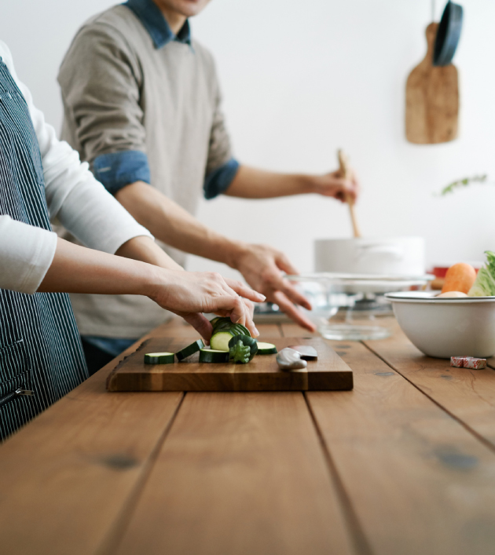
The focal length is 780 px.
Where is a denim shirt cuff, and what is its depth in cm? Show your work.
Pixel: (121, 169)
Endpoints: (93, 172), (148, 166)
Size in pixels = sqrt((148 - 93)^2 + (172 - 166)^2) = 55 px
Physical size ≈ 10.7 cm
Distance = focal length * physical size / size in pixels = 780 * 10.7 / 55 = 151.7 cm
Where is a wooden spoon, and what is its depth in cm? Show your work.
Pixel: (348, 197)
Endpoints: (340, 148), (357, 236)
Size in pixels = sqrt((357 - 340)^2 + (236 - 148)^2) = 90 px
Physical size ≈ 20.7 cm
Distance = focal length * physical size / size in pixels = 780 * 20.7 / 90 = 179.4 cm
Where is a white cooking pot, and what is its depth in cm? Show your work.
Pixel: (371, 256)
Endpoints: (314, 255), (423, 257)
Size in pixels = sqrt((423 - 314)^2 + (257 - 255)^2) = 109 px
Physical size ≈ 22.5 cm
Distance = focal length * physical size / size in pixels = 780 * 22.5 / 109 = 161.0 cm
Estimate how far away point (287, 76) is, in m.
2.374
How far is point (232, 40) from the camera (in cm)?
235.7
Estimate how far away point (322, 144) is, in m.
2.409
